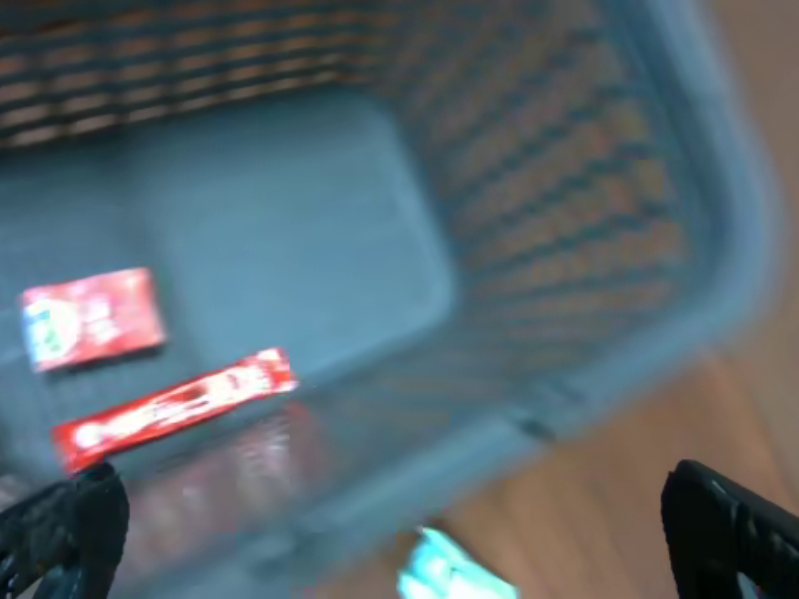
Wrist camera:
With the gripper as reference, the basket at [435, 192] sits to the right.
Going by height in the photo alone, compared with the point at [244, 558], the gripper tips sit higher.
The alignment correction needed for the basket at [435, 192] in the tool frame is 3.1 centimetres right and 4.8 centimetres down.
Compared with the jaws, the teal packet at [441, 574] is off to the right.
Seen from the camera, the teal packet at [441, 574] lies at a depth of 42.1 centimetres.
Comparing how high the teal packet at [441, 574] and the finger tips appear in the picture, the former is lower.
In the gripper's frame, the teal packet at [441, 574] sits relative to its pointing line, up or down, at 30.5 centimetres down.
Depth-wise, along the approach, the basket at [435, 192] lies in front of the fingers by 38.6 centimetres.
